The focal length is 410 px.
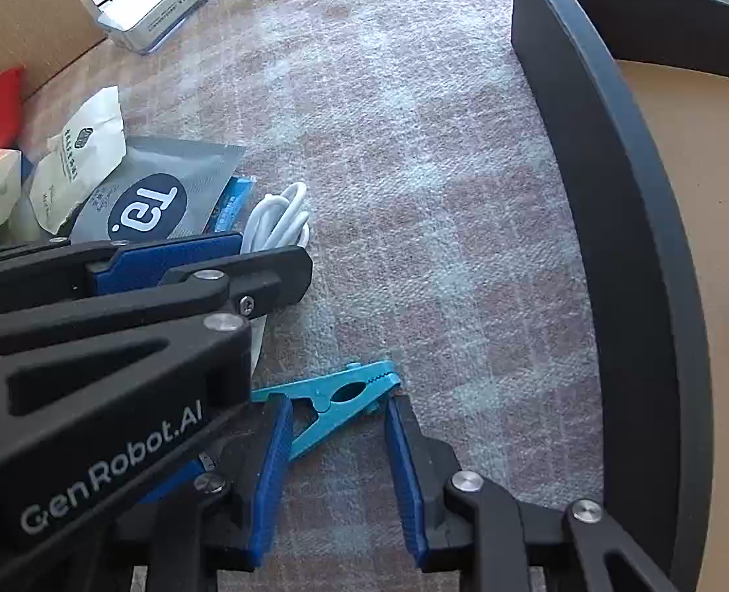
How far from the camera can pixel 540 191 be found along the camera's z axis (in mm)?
135

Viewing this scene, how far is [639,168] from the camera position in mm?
82

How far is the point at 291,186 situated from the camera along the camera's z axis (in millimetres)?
152

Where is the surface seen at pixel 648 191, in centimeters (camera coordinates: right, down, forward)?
(7.1, -2.6, 8.1)

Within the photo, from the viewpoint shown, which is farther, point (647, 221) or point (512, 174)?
point (512, 174)

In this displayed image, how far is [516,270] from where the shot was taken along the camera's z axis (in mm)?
131

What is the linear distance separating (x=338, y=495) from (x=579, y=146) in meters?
0.140

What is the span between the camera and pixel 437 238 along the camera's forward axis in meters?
0.138

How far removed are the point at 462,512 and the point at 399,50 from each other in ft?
0.579

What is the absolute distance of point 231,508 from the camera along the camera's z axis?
0.231 feet

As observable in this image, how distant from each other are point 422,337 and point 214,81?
0.159 meters

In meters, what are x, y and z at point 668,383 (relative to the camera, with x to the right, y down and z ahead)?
(0.073, 0.020, 0.075)

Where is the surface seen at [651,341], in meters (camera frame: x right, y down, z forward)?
(0.073, 0.011, 0.084)

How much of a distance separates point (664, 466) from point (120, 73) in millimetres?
319

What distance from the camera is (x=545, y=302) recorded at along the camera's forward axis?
0.127 m

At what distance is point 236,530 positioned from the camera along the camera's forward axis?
0.214 feet

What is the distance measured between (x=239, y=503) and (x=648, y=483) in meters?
0.102

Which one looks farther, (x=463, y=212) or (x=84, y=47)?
(x=84, y=47)

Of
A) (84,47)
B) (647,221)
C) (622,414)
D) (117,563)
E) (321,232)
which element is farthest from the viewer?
(84,47)

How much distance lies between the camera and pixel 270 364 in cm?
14.0

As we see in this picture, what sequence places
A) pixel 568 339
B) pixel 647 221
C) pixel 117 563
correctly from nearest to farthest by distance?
pixel 117 563, pixel 647 221, pixel 568 339

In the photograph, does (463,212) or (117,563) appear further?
(463,212)
